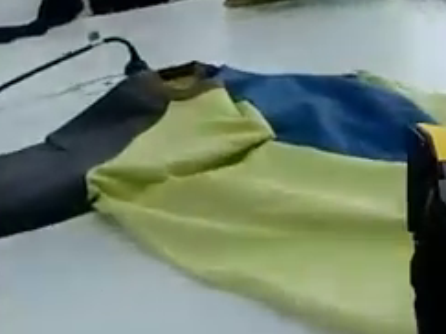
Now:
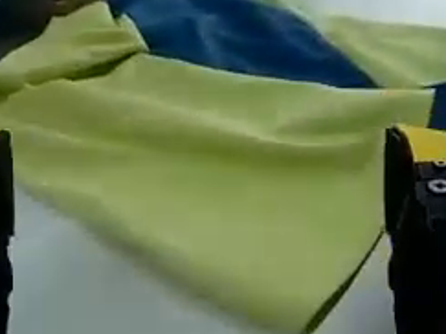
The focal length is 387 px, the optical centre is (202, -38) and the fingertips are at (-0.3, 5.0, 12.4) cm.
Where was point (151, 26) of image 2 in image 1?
[274, 113]
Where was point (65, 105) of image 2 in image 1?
[208, 194]
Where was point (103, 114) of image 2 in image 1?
[248, 202]
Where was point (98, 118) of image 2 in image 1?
[243, 206]
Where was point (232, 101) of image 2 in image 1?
[366, 185]
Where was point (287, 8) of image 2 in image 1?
[390, 87]
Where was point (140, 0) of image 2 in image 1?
[254, 84]
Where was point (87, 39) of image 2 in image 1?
[215, 127]
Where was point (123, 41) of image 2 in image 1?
[252, 129]
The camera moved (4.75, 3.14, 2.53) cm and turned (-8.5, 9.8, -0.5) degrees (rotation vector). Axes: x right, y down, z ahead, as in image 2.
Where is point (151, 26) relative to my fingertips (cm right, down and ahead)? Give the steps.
Match in image 1: (274, 113)
Lens distortion: too large to triangulate
Estimated depth ≈ 32.0 cm
Right of the camera = (x − centre x) × depth ÷ focal length = (151 − 202) × 32.0 ÷ 387 = -4.2 cm
Down from the camera = (y − centre y) × depth ÷ focal length = (26 − (-38)) × 32.0 ÷ 387 = 5.3 cm
From the fingertips = (right, down, depth) − fingertips = (-4.2, 5.3, 32.0) − (-0.3, 5.0, 12.4) = (-3.9, 0.3, 19.6) cm
Between the fingers? no
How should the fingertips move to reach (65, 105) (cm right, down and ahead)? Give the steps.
Match in image 1: (208, 194)
Lens distortion: too large to triangulate
Estimated depth ≈ 20.5 cm
Right of the camera ≈ -8.0 cm
Down from the camera ≈ 8.4 cm
From the fingertips = (right, down, depth) − fingertips = (-8.0, 8.4, 20.5) − (-0.3, 5.0, 12.4) = (-7.7, 3.4, 8.1) cm
Between the fingers? no
